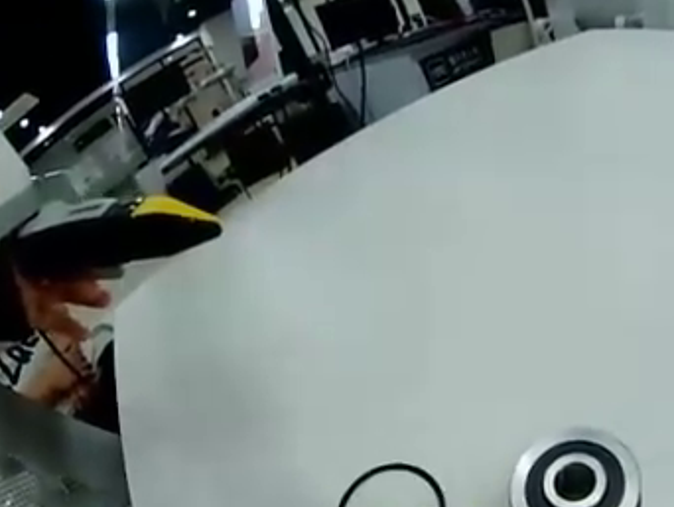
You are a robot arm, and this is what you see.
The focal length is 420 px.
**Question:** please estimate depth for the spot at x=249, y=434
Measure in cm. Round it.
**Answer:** 20

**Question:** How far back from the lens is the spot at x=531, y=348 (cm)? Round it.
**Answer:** 17

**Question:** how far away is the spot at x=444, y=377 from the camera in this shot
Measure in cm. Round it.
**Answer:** 18

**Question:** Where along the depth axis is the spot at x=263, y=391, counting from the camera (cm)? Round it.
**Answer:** 23

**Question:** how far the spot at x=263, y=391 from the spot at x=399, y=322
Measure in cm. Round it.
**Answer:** 9

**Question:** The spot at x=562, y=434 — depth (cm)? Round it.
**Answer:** 11

